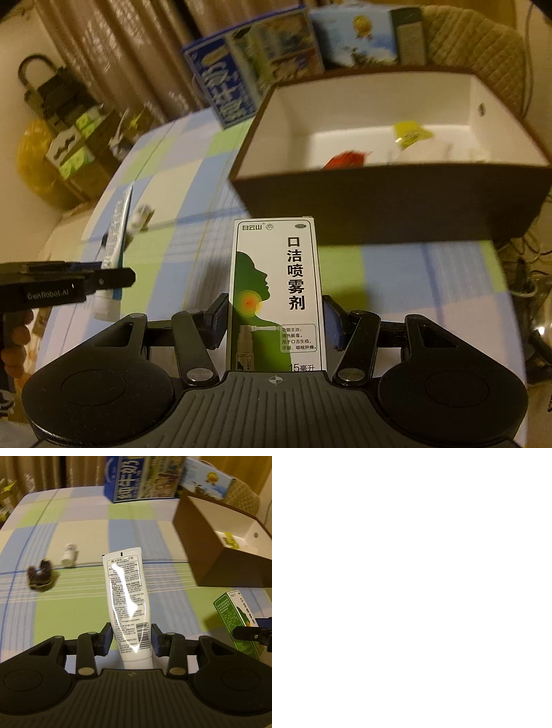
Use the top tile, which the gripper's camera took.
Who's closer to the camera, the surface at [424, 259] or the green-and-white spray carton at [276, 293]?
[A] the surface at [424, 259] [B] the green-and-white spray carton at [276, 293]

[B] the green-and-white spray carton at [276, 293]

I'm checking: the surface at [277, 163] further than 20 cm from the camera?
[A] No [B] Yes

[B] Yes

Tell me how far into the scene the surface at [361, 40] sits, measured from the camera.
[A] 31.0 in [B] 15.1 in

[B] 15.1 in

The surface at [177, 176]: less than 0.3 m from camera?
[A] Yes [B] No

[B] No

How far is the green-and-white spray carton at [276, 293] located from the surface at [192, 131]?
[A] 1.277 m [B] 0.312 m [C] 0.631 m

[C] 0.631 m

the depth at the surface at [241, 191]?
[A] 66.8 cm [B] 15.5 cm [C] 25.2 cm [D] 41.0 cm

[C] 25.2 cm

